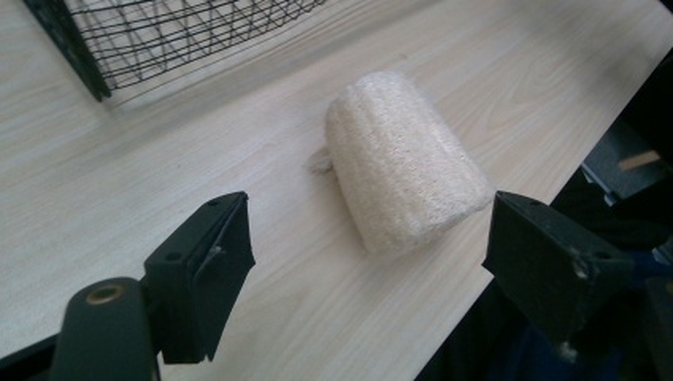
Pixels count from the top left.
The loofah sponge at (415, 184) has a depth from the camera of 14.3 cm.
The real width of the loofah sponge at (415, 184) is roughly 5.8 cm.
